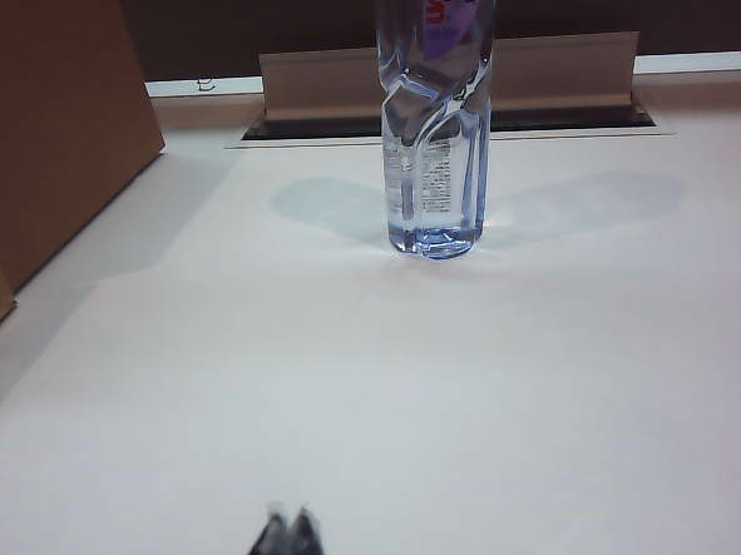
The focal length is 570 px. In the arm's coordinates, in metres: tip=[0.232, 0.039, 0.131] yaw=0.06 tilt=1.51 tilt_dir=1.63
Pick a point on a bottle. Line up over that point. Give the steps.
Bottle: at (435, 125)
Going straight down, the gripper lands: below the picture
Error right in the picture ≈ 0.051 m
Error up in the picture ≈ 0.253 m
Picture right, in the arm's axes = (cos(yaw), sin(yaw)) = (cos(0.06), sin(0.06)) = (0.998, 0.060)
Picture up, in the arm's axes = (-sin(yaw), cos(yaw)) = (-0.060, 0.998)
Move = error right × picture right + error up × picture up = 0.051 × (0.998, 0.060) + 0.253 × (-0.060, 0.998) = (0.036, 0.256) m
New position = tip + move = (0.232, 0.039) + (0.036, 0.256) = (0.268, 0.295) m
Length of the move = √(0.036² + 0.256²) = 0.259 m
Already lined up (within 0.02 m)? 0.259 ≥ 0.02, so no
